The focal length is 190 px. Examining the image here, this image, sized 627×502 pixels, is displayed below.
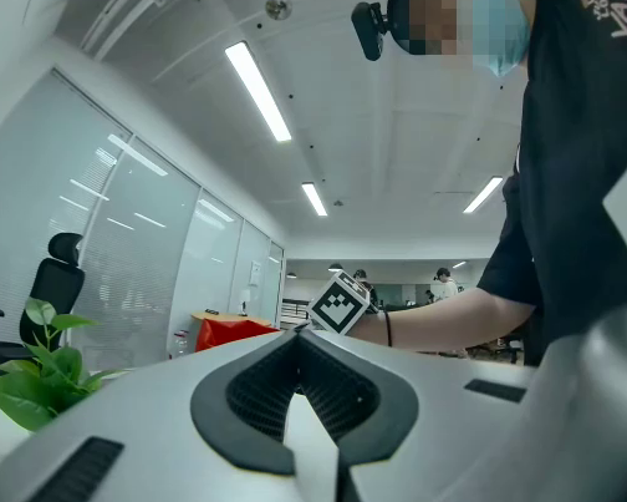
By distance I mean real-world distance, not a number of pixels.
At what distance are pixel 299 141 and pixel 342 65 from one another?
1.48m

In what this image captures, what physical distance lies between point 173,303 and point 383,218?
5.39 metres

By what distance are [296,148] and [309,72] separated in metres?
1.34

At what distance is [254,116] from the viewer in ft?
7.81

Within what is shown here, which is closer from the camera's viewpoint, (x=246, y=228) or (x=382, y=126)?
(x=382, y=126)

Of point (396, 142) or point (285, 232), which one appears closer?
point (396, 142)

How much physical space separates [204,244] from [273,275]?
7.177 ft

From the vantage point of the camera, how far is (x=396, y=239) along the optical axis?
519.6 cm

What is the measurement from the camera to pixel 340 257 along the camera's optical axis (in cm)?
523.9

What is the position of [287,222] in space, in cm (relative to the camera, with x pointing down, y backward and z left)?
(-81.5, -524.5, 71.9)

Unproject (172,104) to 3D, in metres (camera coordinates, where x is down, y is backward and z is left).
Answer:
(-1.824, -1.545, 1.720)

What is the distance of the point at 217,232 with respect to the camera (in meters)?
2.54

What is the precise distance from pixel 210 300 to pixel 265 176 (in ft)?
9.23

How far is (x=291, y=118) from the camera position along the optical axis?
2.59 m

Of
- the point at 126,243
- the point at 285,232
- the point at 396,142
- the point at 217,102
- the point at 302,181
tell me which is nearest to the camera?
the point at 126,243

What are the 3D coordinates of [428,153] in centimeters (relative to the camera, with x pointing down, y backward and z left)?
(-180.0, -307.4, -223.6)

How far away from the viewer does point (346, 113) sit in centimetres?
249.0

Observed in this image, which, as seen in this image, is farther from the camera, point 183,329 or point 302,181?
point 302,181

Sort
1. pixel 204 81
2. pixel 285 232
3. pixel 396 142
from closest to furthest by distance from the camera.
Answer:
pixel 204 81
pixel 396 142
pixel 285 232

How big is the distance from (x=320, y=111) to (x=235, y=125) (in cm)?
137.7

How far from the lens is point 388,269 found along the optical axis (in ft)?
21.50

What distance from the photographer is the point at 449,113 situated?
7.210ft

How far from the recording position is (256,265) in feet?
11.89
